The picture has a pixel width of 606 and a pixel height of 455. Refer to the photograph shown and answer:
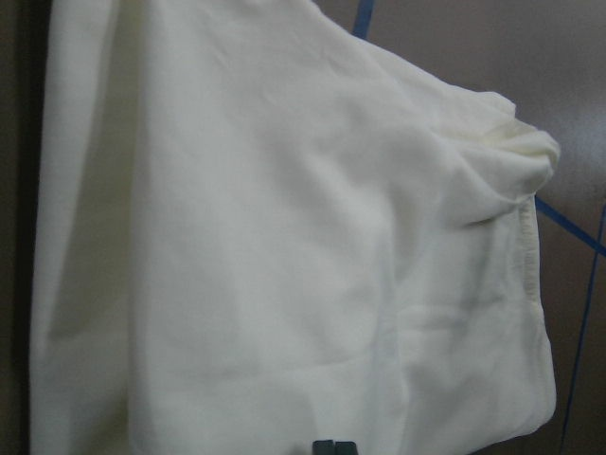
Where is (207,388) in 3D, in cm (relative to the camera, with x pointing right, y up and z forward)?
(-3.1, -5.1, 14.2)

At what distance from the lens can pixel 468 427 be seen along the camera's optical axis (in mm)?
285

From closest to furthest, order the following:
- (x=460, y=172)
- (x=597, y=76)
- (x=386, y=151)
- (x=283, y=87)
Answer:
(x=283, y=87) → (x=386, y=151) → (x=460, y=172) → (x=597, y=76)

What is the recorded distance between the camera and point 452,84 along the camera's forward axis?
0.287m

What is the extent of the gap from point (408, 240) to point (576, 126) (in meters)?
0.299

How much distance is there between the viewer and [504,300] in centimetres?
32.0

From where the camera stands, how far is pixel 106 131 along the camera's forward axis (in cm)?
15.0

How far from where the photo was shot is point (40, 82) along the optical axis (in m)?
0.142

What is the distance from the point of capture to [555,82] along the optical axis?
383mm

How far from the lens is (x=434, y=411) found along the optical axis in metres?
0.268

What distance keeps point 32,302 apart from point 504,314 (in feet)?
0.971

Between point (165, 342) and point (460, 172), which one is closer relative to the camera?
point (165, 342)

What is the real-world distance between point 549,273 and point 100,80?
1.312 ft

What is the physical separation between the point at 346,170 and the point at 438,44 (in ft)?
0.462

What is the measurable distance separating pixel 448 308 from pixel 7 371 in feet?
0.759

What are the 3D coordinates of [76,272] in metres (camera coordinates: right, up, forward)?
(-0.076, -0.014, 0.147)

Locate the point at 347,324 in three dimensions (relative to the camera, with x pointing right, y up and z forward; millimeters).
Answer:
(18, -39, 183)

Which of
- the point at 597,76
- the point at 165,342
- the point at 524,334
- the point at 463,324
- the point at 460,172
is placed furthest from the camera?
the point at 597,76

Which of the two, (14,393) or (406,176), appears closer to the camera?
(14,393)

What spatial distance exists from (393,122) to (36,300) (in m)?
0.156

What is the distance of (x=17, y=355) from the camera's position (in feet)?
0.475

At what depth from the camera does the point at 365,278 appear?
19.1 cm
